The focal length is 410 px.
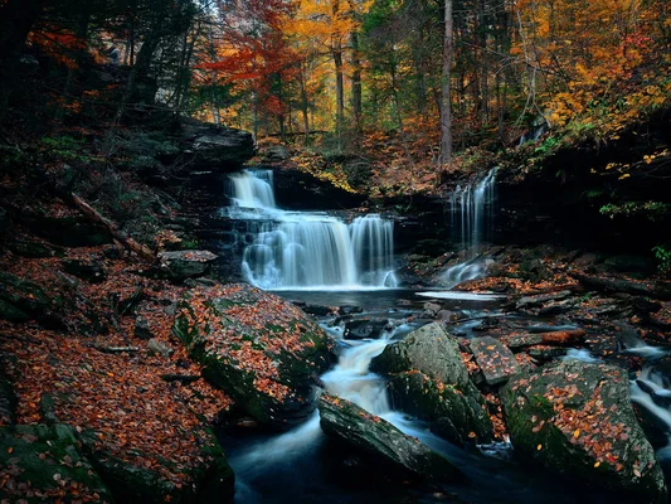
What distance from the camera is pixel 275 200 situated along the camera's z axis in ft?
71.9

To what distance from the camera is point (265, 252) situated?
17.5m

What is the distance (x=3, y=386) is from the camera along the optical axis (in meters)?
4.39

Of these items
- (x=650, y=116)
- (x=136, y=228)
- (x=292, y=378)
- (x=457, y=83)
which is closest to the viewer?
(x=292, y=378)

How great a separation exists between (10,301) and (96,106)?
1390 centimetres

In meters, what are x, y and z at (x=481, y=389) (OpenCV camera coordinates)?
(2.57, 2.43, 7.24)

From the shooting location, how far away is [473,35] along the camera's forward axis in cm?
2031

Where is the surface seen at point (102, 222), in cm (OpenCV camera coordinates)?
(-709, -90, 1227)

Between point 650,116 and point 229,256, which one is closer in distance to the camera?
point 650,116

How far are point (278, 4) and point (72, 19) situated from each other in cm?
1232

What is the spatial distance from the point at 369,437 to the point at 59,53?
45.0 ft

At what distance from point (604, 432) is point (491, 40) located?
2310cm

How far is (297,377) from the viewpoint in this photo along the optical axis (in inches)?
303

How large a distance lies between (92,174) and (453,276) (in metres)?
14.2

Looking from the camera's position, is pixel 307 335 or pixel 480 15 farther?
pixel 480 15

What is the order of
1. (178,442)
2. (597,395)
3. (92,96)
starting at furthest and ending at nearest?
(92,96) > (597,395) > (178,442)

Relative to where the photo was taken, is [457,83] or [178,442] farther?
[457,83]

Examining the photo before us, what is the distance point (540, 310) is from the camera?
1138cm

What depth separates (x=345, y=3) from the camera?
23702mm

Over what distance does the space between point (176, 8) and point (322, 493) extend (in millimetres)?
12824

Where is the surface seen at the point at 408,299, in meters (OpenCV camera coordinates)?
(2.64, 1.71, 14.84)

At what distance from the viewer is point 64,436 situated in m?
3.83

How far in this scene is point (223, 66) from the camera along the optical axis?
17016mm
